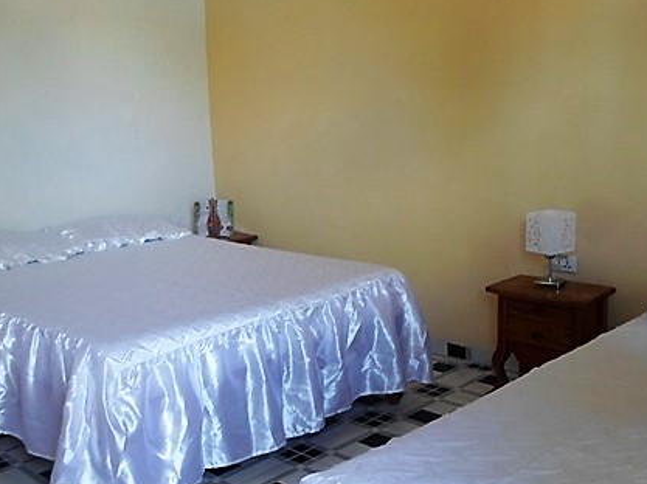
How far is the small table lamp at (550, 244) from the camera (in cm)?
323.7
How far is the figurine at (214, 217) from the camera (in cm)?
477.9
